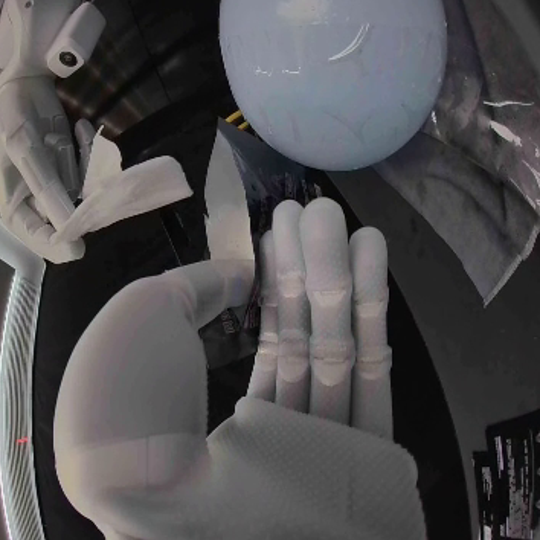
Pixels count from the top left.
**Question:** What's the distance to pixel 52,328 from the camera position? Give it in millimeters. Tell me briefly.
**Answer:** Pixel 52,328 is at a depth of 683 mm.

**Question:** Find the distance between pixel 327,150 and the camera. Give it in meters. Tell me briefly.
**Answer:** Measured from the camera, pixel 327,150 is 0.13 m away.

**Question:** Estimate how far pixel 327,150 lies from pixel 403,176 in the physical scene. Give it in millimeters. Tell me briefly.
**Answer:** Between pixel 403,176 and pixel 327,150, the distance is 151 mm.

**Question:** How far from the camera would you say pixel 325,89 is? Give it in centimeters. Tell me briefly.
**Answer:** Measured from the camera, pixel 325,89 is 10 cm away.

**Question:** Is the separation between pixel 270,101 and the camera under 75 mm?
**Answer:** no

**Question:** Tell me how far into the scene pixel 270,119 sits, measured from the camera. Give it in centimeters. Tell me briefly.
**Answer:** Looking through the camera, pixel 270,119 is about 12 cm away.

